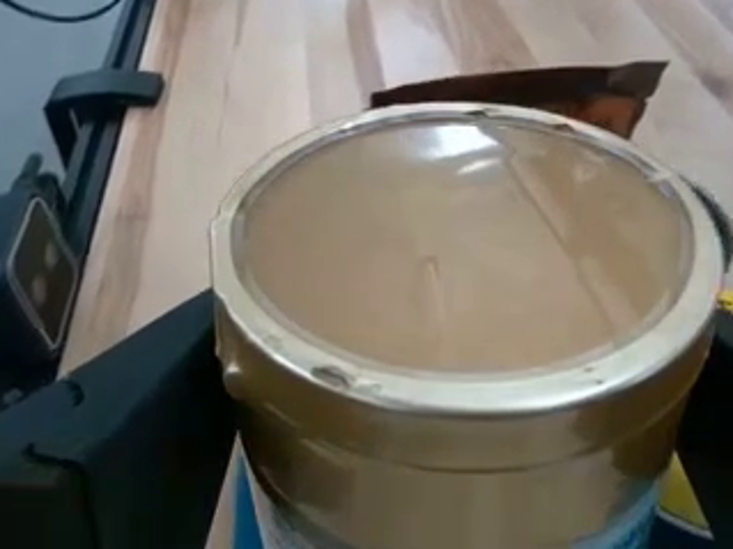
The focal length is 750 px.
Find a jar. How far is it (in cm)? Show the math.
Position in the image: (467, 350)
Edge pixels: (217, 352), (706, 352)
Size in pixels = 706 - 217 = 489 px
True size: about 5.2 cm
Depth = focal length * true size / size in pixels = 750 * 5.2 / 489 = 8.0 cm
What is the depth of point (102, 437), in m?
0.06
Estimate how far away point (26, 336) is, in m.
0.25
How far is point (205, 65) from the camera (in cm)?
44.4
